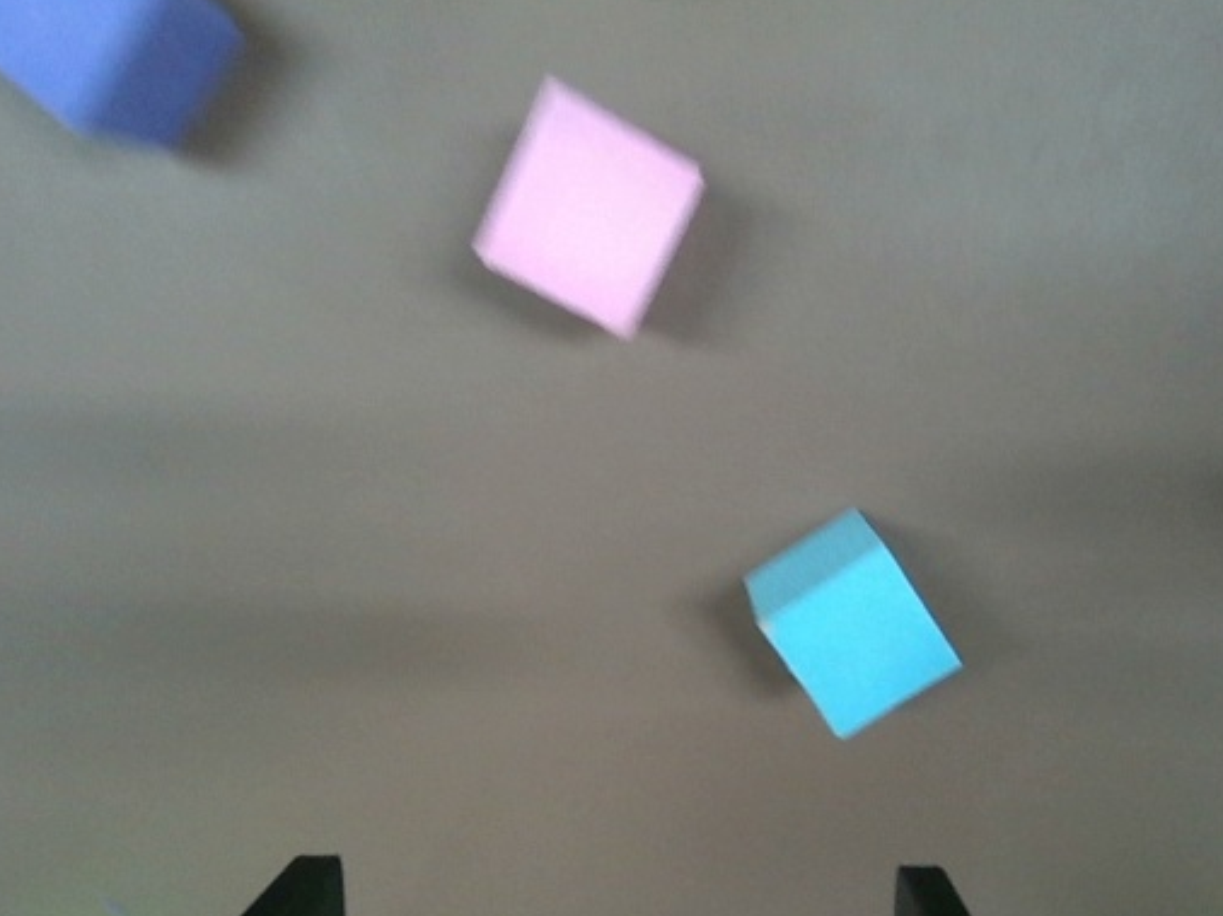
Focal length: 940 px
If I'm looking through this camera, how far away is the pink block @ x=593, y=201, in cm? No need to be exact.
32 cm
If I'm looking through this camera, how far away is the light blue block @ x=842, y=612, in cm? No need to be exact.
36 cm
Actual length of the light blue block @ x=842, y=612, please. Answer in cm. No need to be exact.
8 cm
